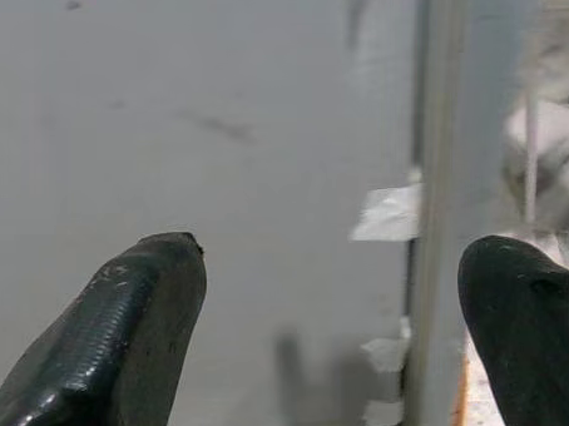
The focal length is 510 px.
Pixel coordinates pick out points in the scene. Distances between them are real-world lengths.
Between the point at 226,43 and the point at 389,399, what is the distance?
310 millimetres

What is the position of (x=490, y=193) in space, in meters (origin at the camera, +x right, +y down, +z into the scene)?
(0.109, -0.010, 0.268)

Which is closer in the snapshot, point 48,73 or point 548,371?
point 548,371

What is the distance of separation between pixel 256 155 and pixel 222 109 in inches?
1.16

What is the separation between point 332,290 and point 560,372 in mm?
258

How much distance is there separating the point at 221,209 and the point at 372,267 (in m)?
0.097

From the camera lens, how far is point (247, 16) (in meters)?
0.213

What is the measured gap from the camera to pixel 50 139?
0.260 metres

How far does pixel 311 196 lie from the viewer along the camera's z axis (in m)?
0.273

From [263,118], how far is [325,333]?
17.2 cm

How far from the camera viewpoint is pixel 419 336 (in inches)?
13.96

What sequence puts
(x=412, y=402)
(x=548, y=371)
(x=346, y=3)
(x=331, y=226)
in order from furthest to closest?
(x=412, y=402) → (x=331, y=226) → (x=346, y=3) → (x=548, y=371)

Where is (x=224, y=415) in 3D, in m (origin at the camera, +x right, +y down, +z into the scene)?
(-0.052, 0.176, 0.441)

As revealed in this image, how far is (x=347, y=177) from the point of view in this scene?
26.3 centimetres

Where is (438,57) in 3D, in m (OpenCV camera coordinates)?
(0.066, -0.067, 0.220)

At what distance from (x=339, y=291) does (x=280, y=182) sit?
0.300ft

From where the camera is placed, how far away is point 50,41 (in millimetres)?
226

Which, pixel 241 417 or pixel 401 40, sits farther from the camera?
pixel 241 417

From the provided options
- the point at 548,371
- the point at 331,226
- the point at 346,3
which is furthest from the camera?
the point at 331,226

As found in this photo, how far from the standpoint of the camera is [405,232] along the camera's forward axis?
0.285m

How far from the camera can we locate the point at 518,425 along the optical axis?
78 millimetres

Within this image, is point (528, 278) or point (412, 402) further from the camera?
point (412, 402)

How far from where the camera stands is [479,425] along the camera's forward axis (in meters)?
0.863
